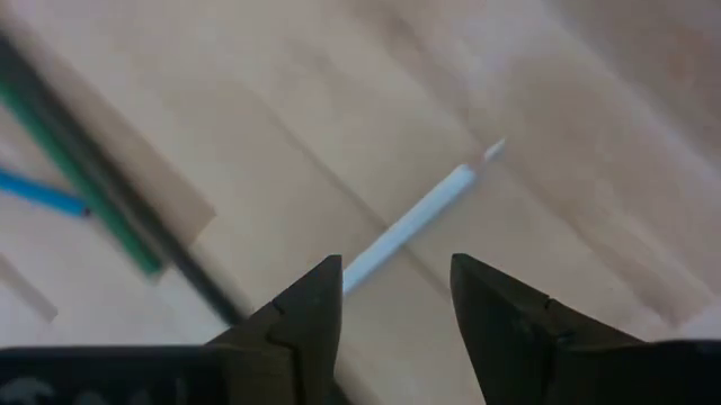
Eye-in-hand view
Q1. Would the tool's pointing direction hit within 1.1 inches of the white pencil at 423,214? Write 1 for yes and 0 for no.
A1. 1

